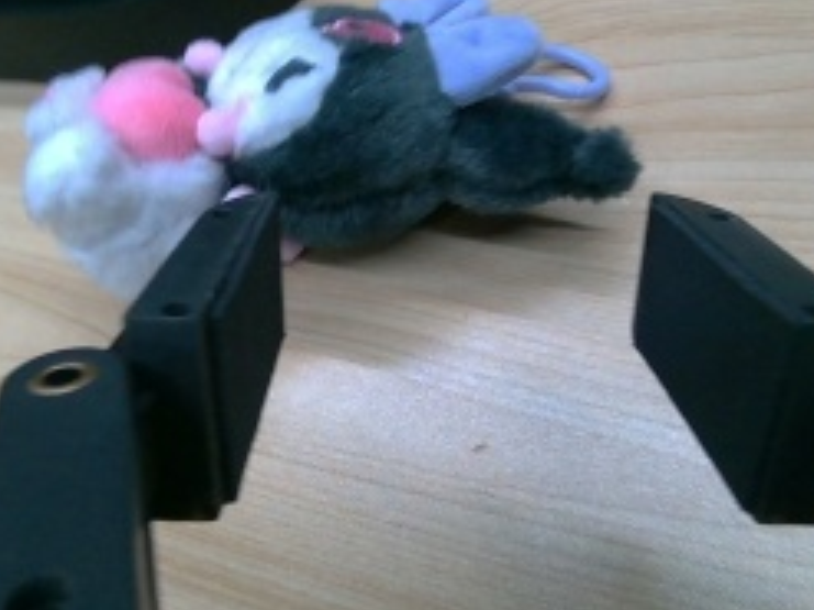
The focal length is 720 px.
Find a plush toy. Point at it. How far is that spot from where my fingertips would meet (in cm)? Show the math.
Where the fingertips would meet: at (457, 262), depth ≈ 11.2 cm
Plush toy: at (123, 179), depth ≈ 15.2 cm
Forward = object depth − fingertip depth = 15.2 − 11.2 = 4.0 cm
Right of the fingertips ≈ -6.8 cm
Down from the fingertips ≈ -1.5 cm
Straight-line distance = √(forward² + right² + down²) = √(4.0² + (-6.8)² + (-1.5)²) = 8.0 cm
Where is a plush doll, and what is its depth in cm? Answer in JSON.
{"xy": [364, 120], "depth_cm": 15.5}
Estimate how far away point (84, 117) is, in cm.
15.9
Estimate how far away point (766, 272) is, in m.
0.079
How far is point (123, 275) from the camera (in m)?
0.163
